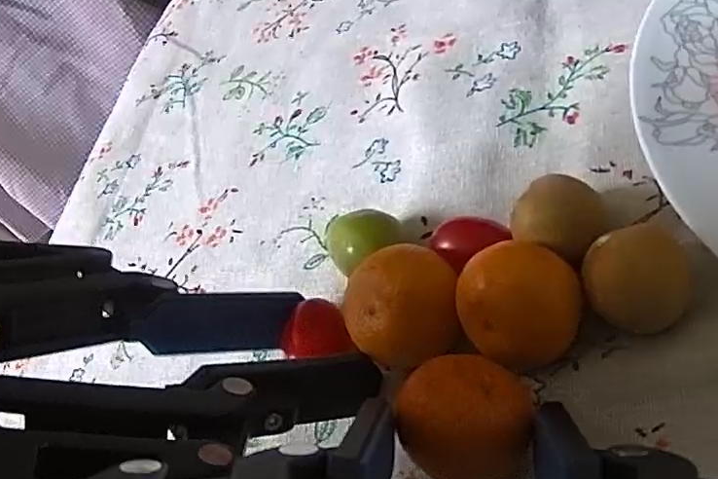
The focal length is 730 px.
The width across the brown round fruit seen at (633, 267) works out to 26 mm.
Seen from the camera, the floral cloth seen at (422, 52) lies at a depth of 293 mm.
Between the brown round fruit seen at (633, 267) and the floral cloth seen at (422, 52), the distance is 159 mm.
